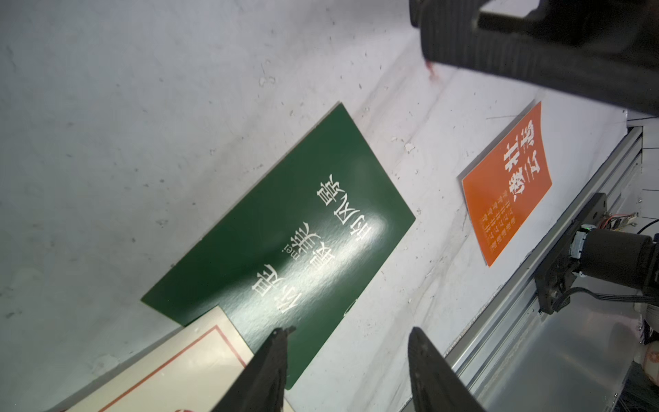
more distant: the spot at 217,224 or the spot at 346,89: the spot at 346,89
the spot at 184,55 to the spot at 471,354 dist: 0.329m
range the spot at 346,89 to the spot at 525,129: 0.210m
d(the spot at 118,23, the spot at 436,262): 0.233m
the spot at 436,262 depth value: 0.201m
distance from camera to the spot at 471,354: 0.245m
